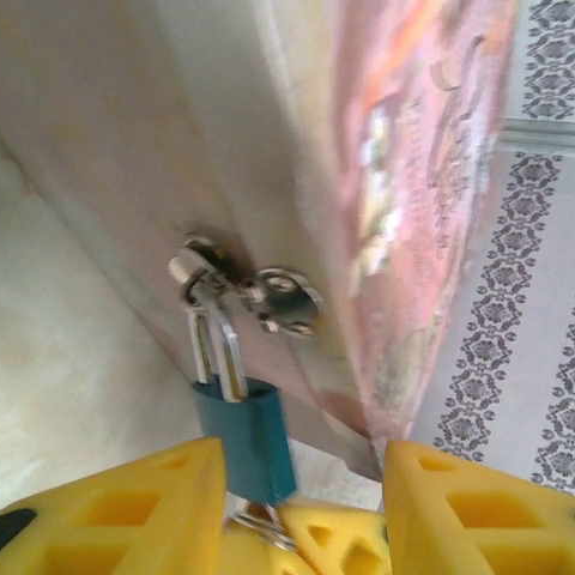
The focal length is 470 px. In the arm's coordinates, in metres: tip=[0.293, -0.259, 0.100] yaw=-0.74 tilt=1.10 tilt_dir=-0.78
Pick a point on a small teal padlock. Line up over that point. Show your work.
Small teal padlock: pixel (242, 431)
Going straight down, the gripper lands at: (266, 447)
Offset right in the image ~ -0.001 m
Offset up in the image ~ 0.004 m
Image right, in the arm's axes = (cos(yaw), sin(yaw)) = (cos(-0.74), sin(-0.74)) = (0.738, -0.674)
Image up, in the arm's axes = (-sin(yaw), cos(yaw)) = (0.674, 0.738)
Move = offset right * image right + offset up * image up = -0.001 * (0.738, -0.674) + 0.004 * (0.674, 0.738) = (0.002, 0.004) m
New position = tip + move = (0.293, -0.259) + (0.002, 0.004) = (0.295, -0.255) m
Distance to move = sqrt(0.002**2 + 0.004**2) = 0.004 m
Lined up before the move (within 0.02 m)? 0.004 < 0.02, so yes
